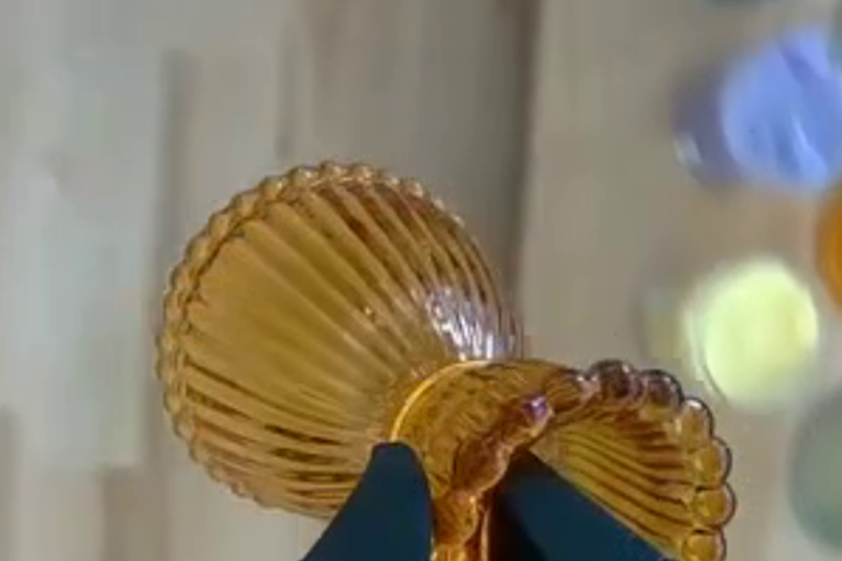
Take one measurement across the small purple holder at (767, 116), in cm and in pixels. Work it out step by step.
Real span ~ 4.8 cm
Edge pixels: (737, 59), (797, 190)
Span in the image = sqrt((797 - 737)**2 + (190 - 59)**2) = 144 px
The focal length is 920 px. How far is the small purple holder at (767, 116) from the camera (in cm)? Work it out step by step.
Distance from the camera = focal length * real span / span in the image = 920 * 4.8 / 144 = 30.7 cm
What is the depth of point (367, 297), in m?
0.143
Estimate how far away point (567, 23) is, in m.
0.326
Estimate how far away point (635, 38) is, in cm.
33.2
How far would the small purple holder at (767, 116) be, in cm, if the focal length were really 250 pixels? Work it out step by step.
Distance from the camera = focal length * real span / span in the image = 250 * 4.8 / 144 = 8.3 cm
